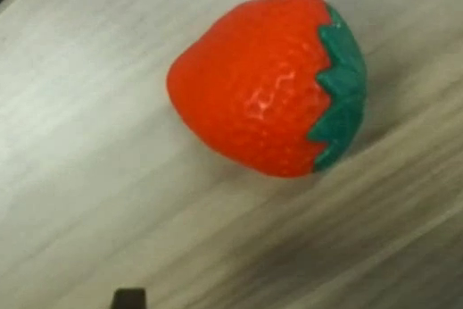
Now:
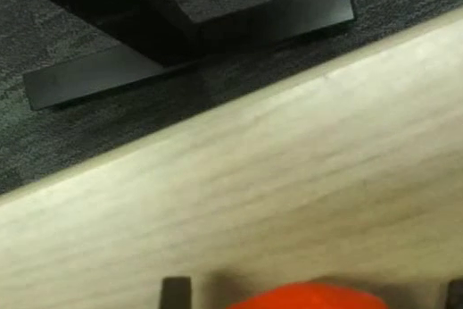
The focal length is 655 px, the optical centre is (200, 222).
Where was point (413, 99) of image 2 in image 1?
out of view
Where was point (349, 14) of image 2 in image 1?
out of view
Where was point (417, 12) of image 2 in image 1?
out of view
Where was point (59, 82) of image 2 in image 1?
hidden
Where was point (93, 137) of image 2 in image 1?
hidden
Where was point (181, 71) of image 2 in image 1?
out of view
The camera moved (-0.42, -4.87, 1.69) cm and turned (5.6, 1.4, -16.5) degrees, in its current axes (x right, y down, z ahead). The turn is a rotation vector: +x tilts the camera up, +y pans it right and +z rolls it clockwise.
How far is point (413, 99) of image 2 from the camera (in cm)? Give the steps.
In image 1: out of view, so can't triangulate
Estimated depth: about 16.2 cm
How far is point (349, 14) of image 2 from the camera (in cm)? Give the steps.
In image 1: out of view, so can't triangulate
Estimated depth: about 109.2 cm
